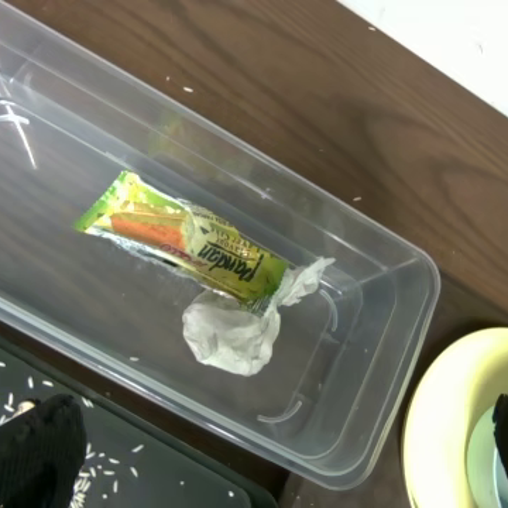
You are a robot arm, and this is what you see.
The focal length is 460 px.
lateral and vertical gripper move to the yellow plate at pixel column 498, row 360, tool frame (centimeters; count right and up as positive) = 17, -16
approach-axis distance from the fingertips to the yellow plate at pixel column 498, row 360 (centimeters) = 21
